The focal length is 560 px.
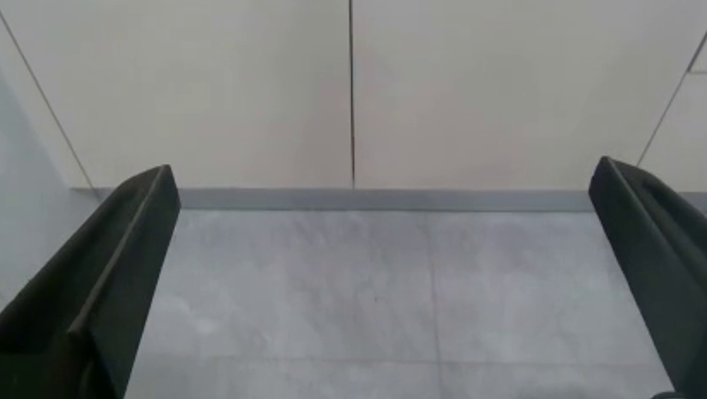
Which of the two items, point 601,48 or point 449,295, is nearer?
point 601,48

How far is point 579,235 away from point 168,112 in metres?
0.71

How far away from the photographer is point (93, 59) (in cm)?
71.5

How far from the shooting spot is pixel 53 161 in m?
0.86

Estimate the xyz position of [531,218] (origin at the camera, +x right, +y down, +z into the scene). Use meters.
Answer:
(0.323, 0.034, 1.005)

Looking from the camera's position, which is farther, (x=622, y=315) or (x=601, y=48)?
(x=622, y=315)

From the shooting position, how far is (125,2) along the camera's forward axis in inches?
25.76

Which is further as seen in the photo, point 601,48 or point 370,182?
point 370,182

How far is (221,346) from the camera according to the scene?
85.6 cm

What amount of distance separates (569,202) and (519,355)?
30.9cm

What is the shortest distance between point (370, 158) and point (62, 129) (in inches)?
18.06

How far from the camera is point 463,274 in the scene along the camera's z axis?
0.93 metres

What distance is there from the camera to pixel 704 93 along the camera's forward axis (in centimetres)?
74.4

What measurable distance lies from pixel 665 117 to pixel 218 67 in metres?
0.62

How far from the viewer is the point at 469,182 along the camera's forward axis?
89.0 cm

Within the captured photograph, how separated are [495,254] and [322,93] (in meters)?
0.42

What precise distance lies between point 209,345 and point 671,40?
2.519 ft

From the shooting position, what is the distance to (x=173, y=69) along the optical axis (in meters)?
0.73

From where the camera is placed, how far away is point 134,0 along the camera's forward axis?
65.2 centimetres

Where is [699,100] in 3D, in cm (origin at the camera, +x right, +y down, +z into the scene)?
(47.3, -13.6, 75.4)

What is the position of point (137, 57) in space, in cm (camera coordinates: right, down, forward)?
(-27.8, -18.4, 71.2)
